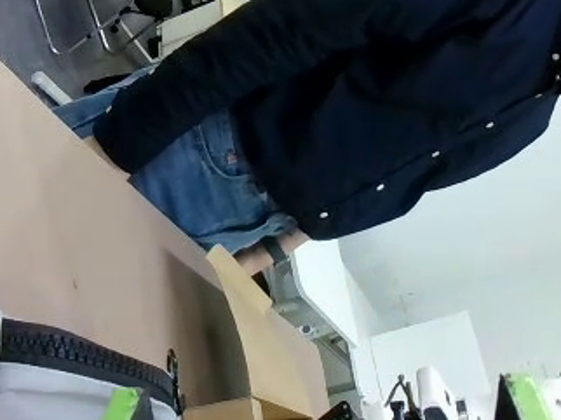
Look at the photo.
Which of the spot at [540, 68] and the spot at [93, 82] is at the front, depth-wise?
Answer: It's the spot at [540, 68].
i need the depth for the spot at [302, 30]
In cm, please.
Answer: It's roughly 76.3 centimetres from the lens.
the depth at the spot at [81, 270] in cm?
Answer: Estimated at 56.8 centimetres.
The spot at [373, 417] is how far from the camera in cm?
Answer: I'd say 65.9 centimetres.
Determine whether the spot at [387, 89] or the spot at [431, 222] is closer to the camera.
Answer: The spot at [387, 89] sits closer.
